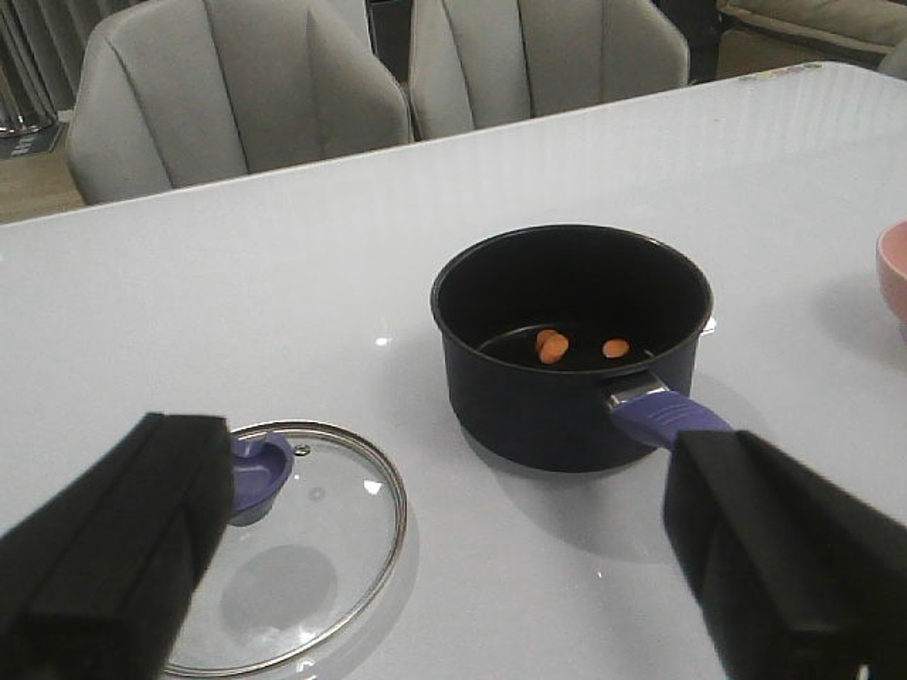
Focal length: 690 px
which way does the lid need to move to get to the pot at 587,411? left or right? right
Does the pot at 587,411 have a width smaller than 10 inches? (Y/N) Y
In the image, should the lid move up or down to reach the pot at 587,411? up
